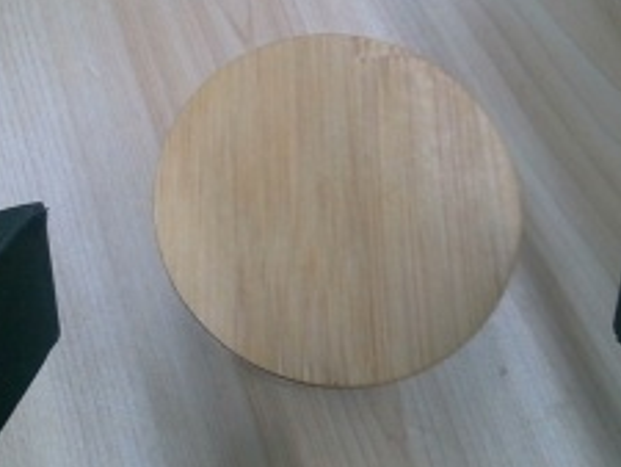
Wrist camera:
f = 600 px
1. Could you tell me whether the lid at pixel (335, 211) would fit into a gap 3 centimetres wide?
no
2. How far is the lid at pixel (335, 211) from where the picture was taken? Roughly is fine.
About 11 centimetres from the camera.
